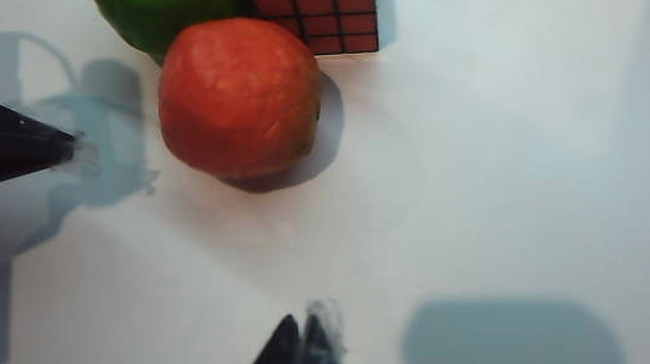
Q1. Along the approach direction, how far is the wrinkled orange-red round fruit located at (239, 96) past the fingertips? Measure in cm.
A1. 12.2 centimetres forward.

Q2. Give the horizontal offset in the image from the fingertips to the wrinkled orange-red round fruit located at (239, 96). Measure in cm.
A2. Roughly 3.9 centimetres left.

